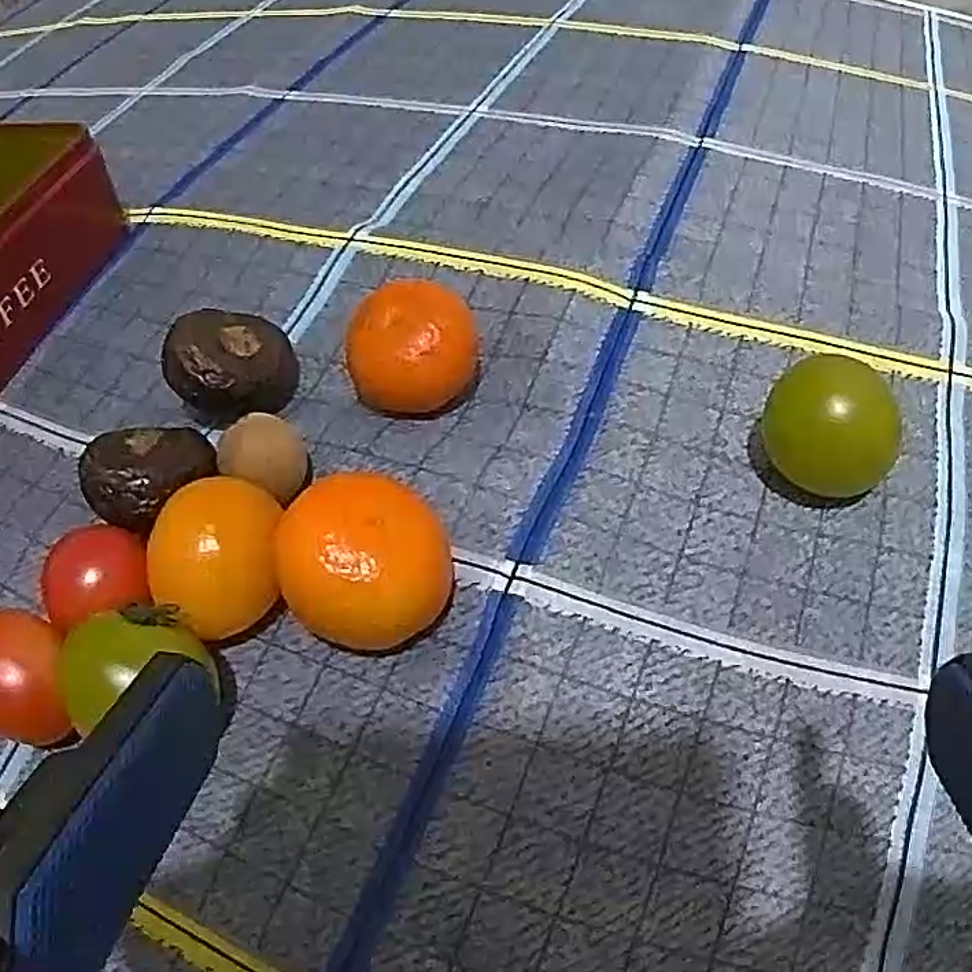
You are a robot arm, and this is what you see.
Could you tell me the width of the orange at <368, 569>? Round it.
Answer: 4cm
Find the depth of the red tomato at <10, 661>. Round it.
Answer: 16cm
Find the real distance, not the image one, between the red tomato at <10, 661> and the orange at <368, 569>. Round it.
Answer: 9cm
